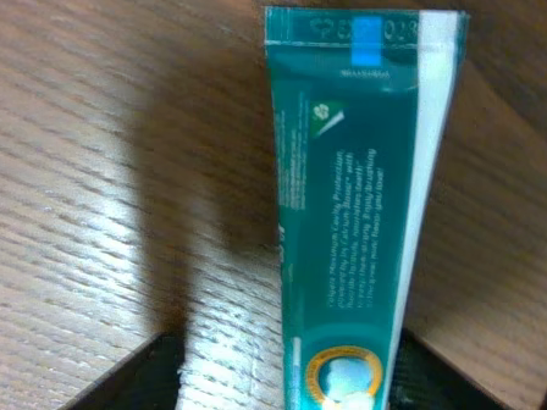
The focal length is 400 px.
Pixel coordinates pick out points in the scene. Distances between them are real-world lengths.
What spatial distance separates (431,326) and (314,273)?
0.04 meters

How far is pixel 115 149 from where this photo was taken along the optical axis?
0.08 m

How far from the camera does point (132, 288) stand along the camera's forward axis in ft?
0.30

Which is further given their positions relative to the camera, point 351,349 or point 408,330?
point 408,330

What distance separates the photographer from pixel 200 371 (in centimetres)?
9.9

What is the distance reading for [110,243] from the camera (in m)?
0.09

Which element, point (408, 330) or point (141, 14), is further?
point (408, 330)

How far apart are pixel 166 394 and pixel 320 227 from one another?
0.05 m

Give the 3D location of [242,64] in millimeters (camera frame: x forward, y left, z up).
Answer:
(74, 6, 26)

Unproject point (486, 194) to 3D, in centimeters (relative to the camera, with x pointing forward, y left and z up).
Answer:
(8.5, -4.6, 0.2)

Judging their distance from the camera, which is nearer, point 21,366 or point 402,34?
point 402,34

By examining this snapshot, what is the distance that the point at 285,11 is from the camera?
0.214ft

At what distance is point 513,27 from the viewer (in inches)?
2.88

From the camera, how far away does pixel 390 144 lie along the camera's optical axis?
6.5 centimetres

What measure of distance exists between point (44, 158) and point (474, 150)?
3.42 inches

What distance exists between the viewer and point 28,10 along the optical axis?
0.07 meters

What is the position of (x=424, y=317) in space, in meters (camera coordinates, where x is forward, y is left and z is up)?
(0.096, -0.037, -0.028)

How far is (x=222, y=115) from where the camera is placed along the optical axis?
0.253ft

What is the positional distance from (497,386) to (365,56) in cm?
9.5

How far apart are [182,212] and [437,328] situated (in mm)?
68
